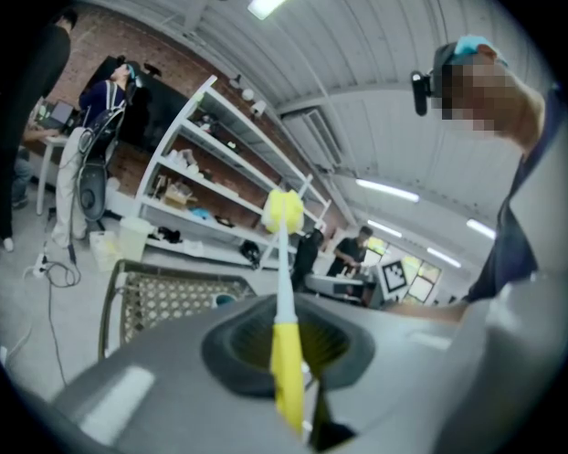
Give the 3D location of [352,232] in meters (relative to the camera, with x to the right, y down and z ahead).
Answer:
(2.866, 0.234, 5.466)

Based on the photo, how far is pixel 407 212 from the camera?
280.8cm

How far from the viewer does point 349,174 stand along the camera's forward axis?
2767 millimetres

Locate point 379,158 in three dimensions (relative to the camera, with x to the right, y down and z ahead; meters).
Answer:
(1.653, -1.185, 1.964)

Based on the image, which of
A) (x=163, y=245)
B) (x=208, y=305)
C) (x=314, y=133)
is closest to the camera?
(x=208, y=305)

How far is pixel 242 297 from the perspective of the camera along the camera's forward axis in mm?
602

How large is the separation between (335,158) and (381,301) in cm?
269.3

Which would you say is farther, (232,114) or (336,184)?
(336,184)

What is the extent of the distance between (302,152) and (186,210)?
2.235 metres

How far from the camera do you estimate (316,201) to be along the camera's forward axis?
3.117 m

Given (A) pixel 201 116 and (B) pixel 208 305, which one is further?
(A) pixel 201 116

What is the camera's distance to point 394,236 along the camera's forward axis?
4633mm

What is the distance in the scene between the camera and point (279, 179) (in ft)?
8.537

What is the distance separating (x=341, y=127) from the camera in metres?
1.570

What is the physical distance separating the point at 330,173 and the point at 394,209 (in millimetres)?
2112

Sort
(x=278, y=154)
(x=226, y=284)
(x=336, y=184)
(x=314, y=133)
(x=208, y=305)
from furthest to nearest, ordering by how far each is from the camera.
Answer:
(x=336, y=184) > (x=314, y=133) > (x=278, y=154) > (x=226, y=284) > (x=208, y=305)

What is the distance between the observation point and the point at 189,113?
1.153m

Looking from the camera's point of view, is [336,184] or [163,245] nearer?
[163,245]

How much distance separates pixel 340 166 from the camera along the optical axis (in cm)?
289.7

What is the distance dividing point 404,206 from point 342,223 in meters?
2.617

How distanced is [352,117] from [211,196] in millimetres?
2381

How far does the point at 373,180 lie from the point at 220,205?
2.894 meters

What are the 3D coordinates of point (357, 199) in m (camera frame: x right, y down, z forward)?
(2.285, -0.851, 3.952)
